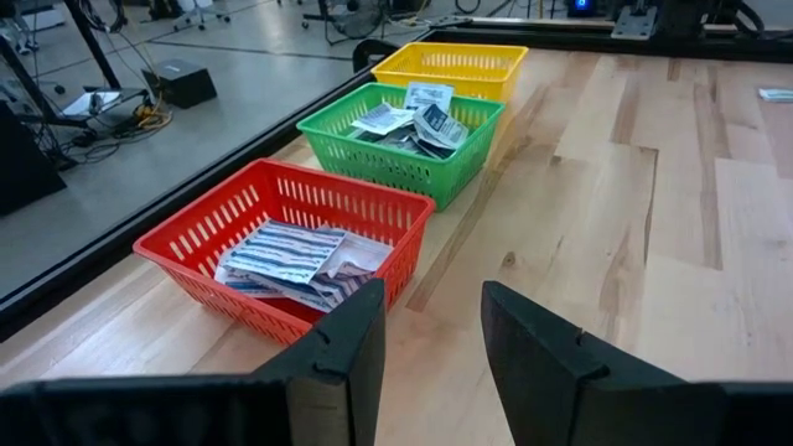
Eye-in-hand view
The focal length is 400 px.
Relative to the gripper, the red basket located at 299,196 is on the left.
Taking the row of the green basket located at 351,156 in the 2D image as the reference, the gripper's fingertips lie below it.
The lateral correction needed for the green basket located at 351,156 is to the left.
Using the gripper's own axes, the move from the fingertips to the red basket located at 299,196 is 87 mm left, 26 mm down and 195 mm forward.
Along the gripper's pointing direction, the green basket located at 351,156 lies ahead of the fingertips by 241 mm.
